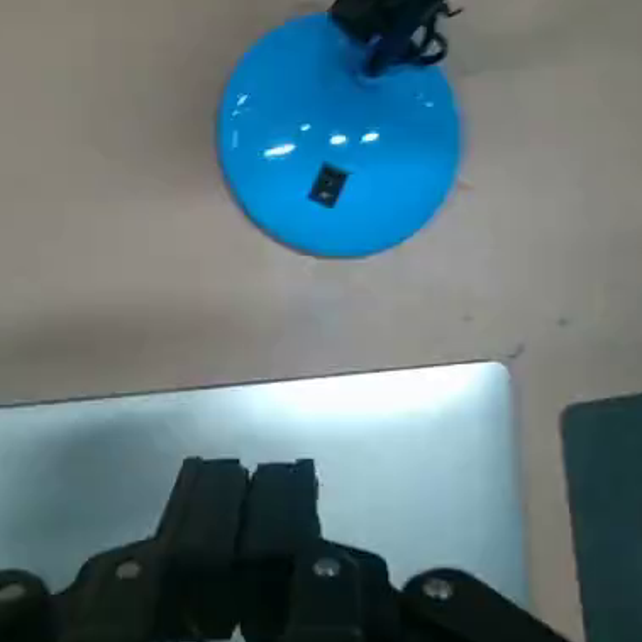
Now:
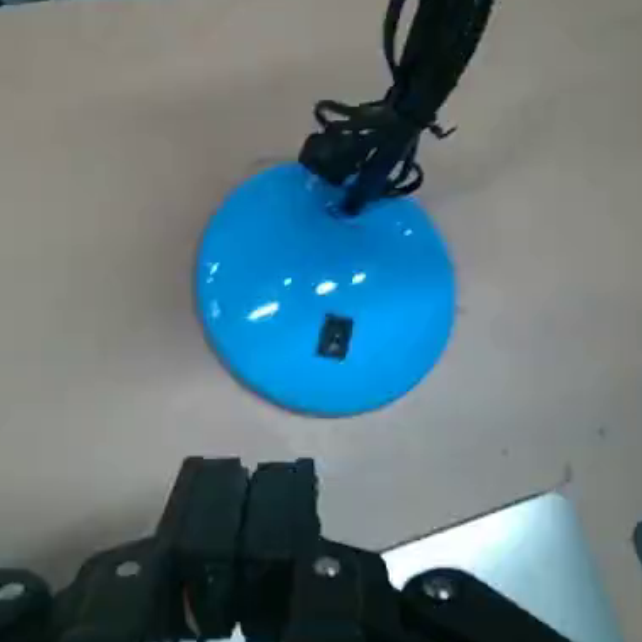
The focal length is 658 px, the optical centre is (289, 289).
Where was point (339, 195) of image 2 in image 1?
[361, 55]
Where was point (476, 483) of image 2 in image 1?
[432, 340]
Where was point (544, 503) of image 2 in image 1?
[488, 369]
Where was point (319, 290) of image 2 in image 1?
[332, 140]
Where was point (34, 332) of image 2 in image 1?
[71, 134]
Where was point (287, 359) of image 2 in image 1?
[285, 199]
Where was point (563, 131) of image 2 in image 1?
[618, 24]
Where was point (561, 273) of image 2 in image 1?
[570, 169]
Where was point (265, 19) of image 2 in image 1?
out of view
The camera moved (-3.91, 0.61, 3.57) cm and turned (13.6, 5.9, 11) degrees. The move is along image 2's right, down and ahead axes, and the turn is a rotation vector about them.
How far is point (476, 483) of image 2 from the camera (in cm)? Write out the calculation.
Match in image 1: (432, 340)
Lens distortion: small
Without the rotation = (432, 340) rotated by (-13.6, -5.9, -11) degrees = (390, 477)
Disparity in x = 390 - 476 = -86 px
Pixels from centre = 390 - 289 = 101 px
Depth = (focal length · move right - pixels from centre · move ahead) / disparity = (658 · (-3.91) - 101 · 3.57) / (-86) = (-2572.78 - 360.57) / (-86) = -2933.35 / (-86) = 34.1 cm
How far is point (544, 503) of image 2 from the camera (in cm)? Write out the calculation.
Match in image 1: (488, 369)
Lens distortion: small
Without the rotation = (488, 369) rotated by (-13.6, -5.9, -11) degrees = (451, 495)
Disparity in x = 451 - 544 = -93 px
Pixels from centre = 451 - 289 = 162 px
Depth = (focal length · move right - pixels from centre · move ahead) / disparity = (658 · (-3.91) - 162 · 3.57) / (-93) = (-2572.78 - 578.34) / (-93) = -3151.12 / (-93) = 33.9 cm
